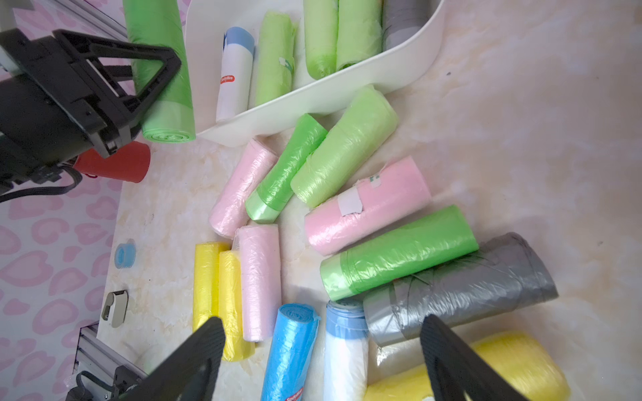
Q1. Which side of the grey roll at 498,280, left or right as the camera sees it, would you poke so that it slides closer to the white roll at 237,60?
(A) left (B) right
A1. B

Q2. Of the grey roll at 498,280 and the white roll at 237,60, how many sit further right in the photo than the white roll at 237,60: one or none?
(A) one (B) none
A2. A

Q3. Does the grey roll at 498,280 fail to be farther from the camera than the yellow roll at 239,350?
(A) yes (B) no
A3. A

